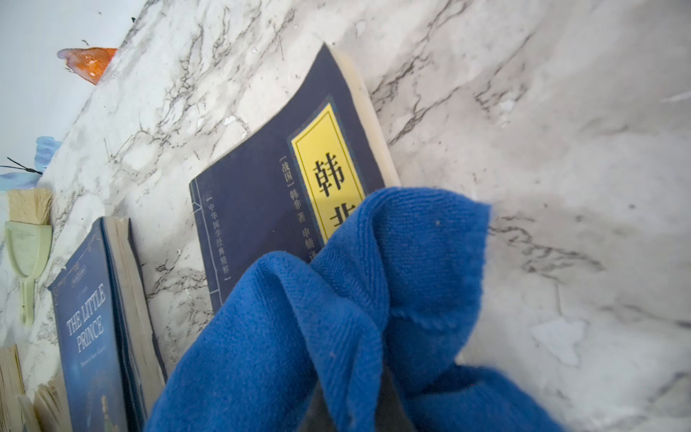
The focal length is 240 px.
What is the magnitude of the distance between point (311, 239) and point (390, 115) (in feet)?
0.217

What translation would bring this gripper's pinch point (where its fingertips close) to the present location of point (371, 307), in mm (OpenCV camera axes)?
(8, -22, -14)

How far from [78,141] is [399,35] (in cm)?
34.5

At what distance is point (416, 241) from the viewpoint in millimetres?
85

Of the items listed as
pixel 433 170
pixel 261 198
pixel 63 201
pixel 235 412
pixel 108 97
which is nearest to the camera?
pixel 235 412

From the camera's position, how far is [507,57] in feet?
0.306

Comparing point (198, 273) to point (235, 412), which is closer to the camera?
point (235, 412)

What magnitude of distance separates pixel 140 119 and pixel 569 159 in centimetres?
28.7

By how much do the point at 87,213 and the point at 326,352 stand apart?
314mm

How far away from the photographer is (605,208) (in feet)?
0.265

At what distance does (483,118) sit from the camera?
3.80 inches

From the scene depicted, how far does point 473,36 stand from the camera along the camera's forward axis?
9.9 centimetres

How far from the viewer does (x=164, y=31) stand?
19.3cm

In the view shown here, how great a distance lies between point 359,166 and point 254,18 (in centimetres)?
12.5

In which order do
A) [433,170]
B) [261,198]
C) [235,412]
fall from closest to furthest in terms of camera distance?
[235,412] < [433,170] < [261,198]

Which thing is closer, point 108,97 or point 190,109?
point 190,109

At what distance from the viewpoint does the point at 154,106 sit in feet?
0.646

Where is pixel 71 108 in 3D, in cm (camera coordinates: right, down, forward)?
(-33.2, -12.0, 29.0)

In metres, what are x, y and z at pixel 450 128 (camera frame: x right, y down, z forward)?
(0.044, -0.034, 0.102)

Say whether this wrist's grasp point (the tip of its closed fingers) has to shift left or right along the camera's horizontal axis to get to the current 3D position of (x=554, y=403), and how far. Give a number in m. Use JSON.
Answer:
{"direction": "right", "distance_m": 0.073}

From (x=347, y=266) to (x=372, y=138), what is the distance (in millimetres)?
52

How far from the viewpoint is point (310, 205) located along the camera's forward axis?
0.382 feet

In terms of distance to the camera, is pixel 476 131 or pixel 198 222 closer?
pixel 476 131

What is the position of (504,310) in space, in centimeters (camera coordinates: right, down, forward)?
(6.0, 3.4, 9.2)

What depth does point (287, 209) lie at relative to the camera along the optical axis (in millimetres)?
124

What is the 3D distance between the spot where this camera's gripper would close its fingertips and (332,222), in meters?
0.050

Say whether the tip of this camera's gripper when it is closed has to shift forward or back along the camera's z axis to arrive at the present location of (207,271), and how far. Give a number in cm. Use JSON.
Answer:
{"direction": "forward", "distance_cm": 6.2}
